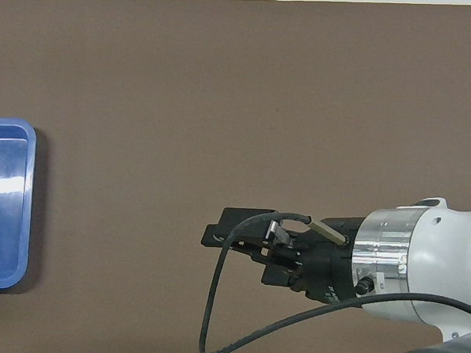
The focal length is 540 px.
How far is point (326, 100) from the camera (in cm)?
91.1
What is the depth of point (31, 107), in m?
0.896
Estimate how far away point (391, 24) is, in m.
0.933
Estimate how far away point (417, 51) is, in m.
0.926
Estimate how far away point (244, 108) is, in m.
0.910
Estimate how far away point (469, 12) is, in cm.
93.5
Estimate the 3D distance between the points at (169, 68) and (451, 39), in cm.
48.6
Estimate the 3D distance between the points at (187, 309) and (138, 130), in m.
0.304
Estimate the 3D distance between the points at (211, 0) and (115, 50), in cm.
18.6
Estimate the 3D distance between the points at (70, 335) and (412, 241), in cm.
65.0
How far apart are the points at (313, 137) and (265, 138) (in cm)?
8.0
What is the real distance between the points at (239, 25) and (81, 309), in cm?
53.9
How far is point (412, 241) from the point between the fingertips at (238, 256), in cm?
21.9
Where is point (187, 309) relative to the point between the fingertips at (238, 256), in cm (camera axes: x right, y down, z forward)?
-10.3, 11.0, 30.5
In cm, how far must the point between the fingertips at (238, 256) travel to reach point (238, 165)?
35.9
